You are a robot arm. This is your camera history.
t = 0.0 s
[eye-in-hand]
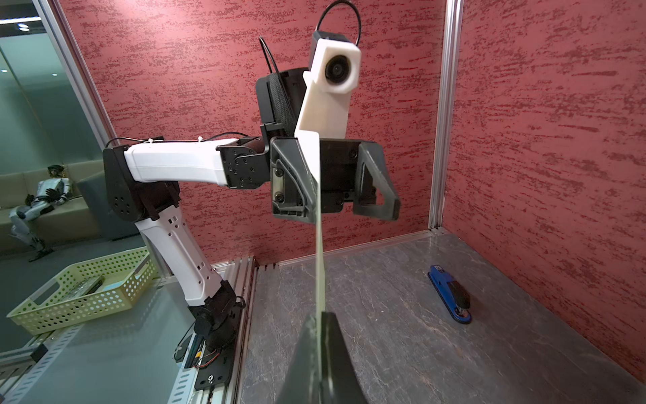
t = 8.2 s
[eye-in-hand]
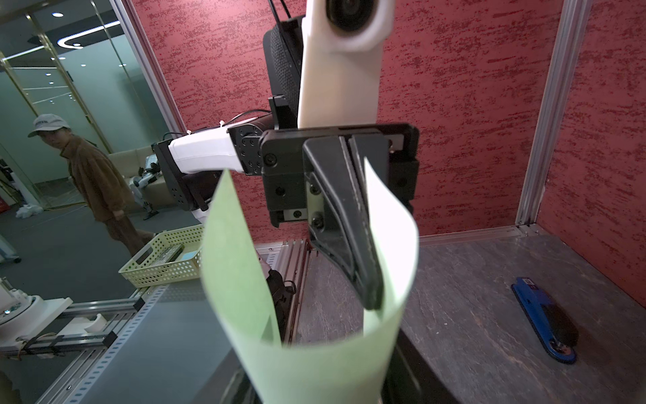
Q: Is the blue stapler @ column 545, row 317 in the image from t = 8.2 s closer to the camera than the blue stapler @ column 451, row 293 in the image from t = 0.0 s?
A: yes
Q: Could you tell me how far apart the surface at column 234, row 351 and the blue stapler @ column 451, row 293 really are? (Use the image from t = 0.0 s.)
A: about 527 millimetres
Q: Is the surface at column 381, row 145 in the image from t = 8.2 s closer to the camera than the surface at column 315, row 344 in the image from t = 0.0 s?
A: no
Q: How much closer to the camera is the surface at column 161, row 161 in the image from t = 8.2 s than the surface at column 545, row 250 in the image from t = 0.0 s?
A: 155 millimetres
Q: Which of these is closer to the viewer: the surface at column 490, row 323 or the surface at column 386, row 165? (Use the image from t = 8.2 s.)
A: the surface at column 386, row 165
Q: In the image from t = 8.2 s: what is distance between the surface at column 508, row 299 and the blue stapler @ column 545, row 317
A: about 86 millimetres
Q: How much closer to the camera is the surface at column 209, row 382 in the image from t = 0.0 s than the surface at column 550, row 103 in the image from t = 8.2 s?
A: 107 millimetres
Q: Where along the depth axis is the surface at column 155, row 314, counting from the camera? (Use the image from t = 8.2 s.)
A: about 675 millimetres
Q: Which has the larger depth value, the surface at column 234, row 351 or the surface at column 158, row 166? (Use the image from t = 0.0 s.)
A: the surface at column 234, row 351
